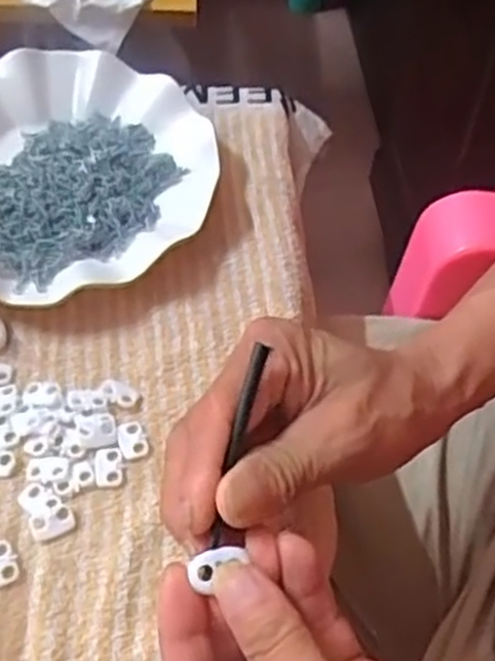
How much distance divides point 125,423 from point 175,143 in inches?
7.10

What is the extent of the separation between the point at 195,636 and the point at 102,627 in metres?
0.067

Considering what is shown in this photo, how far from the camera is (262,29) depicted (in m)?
1.441

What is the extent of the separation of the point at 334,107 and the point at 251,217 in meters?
1.094

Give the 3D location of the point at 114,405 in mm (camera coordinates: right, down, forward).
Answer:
(-62, 35, 381)

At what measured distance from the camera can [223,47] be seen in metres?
1.409

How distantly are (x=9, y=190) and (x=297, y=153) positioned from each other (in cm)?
19.2

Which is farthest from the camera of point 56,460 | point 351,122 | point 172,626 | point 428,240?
point 351,122

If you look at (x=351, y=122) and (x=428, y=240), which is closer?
(x=428, y=240)

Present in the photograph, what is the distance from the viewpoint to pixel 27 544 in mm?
348

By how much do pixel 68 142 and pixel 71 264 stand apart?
0.302 ft

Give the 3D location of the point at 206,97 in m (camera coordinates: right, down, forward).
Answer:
(-0.026, -0.151, 0.517)

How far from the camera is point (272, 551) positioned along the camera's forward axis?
0.932 ft

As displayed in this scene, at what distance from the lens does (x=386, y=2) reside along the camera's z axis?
135.0cm

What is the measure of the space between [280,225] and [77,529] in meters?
0.205

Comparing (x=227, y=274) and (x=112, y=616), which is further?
(x=227, y=274)

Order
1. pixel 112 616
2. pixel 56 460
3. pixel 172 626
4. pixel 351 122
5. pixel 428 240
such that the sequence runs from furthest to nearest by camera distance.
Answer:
pixel 351 122, pixel 428 240, pixel 56 460, pixel 112 616, pixel 172 626

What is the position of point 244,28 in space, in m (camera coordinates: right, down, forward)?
(-0.004, -0.546, 1.438)

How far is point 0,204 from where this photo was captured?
435 millimetres

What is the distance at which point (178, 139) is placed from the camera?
474 mm

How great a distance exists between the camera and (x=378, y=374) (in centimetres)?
31.6

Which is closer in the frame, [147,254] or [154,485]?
[154,485]

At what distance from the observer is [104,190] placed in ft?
1.455
